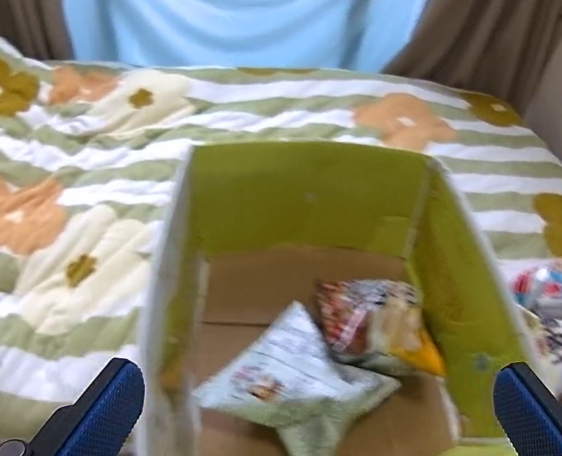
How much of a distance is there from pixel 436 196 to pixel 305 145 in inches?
5.79

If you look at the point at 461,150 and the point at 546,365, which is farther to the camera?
the point at 461,150

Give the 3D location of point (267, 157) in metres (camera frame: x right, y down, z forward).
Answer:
(-0.014, -0.071, 0.416)

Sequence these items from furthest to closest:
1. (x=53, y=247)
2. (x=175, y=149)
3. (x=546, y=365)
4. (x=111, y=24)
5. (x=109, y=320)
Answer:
(x=111, y=24) > (x=175, y=149) > (x=53, y=247) > (x=109, y=320) > (x=546, y=365)

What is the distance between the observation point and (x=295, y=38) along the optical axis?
1373mm

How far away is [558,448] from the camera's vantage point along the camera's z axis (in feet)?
0.213

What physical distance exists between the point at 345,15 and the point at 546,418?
151.3cm

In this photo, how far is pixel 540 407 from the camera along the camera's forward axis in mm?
77

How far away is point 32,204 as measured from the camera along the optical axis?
77.4 cm

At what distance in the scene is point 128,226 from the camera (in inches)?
29.85

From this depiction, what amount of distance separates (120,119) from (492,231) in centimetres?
95.4

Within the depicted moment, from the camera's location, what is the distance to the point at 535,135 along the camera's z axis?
1187 mm

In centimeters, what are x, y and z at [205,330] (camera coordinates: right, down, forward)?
(-7.6, 10.0, 39.9)

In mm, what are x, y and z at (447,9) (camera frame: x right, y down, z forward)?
(578, -803, 1263)

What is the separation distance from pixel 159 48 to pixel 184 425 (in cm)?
132.9

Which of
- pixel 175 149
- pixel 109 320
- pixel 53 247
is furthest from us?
pixel 175 149

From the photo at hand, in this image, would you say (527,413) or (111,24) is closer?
(527,413)

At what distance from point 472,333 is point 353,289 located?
0.115 m

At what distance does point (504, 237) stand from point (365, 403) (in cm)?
69.5

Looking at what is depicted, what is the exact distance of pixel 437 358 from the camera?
0.328m

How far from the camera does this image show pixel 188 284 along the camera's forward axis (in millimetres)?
378

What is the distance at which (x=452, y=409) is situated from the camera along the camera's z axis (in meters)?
0.331
